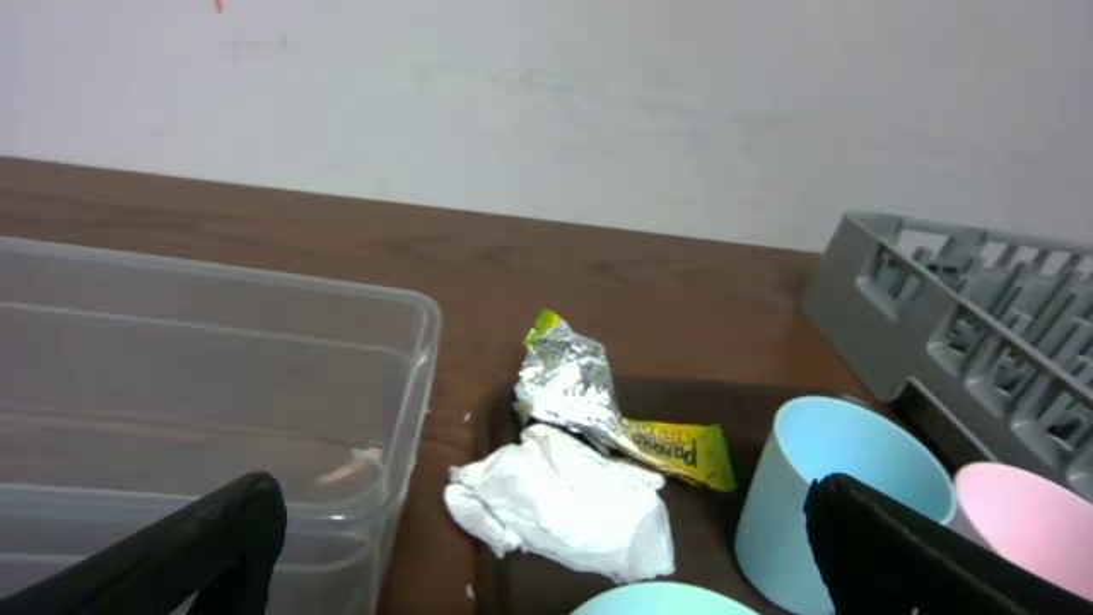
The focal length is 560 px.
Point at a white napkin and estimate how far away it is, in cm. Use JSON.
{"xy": [559, 503], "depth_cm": 27.4}
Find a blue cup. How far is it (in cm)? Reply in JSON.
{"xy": [832, 436], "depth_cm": 27.5}
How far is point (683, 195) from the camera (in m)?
0.63
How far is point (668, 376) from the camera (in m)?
0.42
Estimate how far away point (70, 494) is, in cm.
14.9
